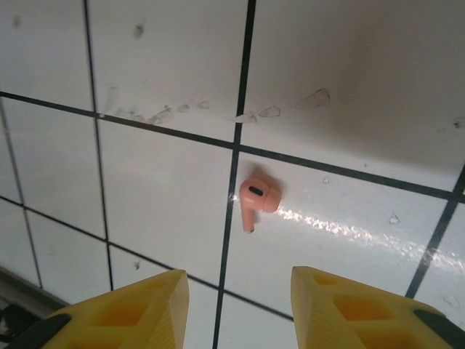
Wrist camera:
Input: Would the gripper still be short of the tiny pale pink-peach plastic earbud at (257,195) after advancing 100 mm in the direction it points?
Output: No
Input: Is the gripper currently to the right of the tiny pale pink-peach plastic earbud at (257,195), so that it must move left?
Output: No
